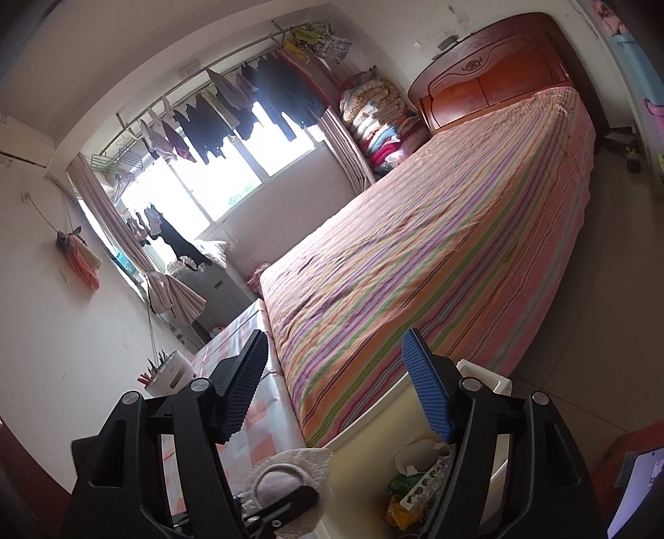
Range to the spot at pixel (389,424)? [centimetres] 25.5
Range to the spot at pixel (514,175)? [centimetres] 48.5
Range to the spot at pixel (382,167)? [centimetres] 258.6
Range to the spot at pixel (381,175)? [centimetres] 266.4
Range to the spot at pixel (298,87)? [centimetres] 203.7
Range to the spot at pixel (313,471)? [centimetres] 13.6
